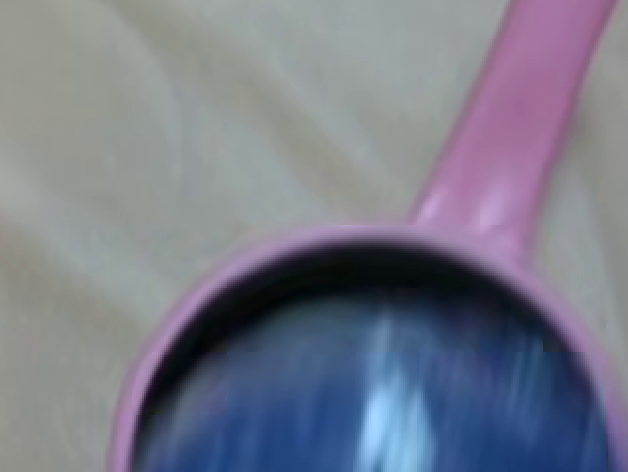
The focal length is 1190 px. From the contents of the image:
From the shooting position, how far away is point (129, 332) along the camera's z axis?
24.1cm

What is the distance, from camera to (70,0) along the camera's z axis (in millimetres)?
253

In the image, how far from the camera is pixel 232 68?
252 millimetres

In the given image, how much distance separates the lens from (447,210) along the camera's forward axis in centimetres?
24.7

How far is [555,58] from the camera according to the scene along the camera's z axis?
256mm

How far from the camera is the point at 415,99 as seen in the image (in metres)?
0.25

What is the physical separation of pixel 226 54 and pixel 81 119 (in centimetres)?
3.3

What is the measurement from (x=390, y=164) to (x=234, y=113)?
34mm

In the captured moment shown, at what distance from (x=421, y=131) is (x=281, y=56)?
33 mm

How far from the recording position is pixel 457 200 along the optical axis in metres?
0.25

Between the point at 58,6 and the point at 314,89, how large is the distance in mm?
55

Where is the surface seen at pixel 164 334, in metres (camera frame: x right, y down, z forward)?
(-0.029, 0.019, 0.230)

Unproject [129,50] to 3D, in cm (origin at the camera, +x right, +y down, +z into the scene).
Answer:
(-3.8, -3.8, 25.2)

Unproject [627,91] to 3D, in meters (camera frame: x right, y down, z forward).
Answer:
(0.067, -0.031, 0.257)

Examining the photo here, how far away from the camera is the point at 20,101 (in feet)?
0.81

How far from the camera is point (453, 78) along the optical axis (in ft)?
0.84

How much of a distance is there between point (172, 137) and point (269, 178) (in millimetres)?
22
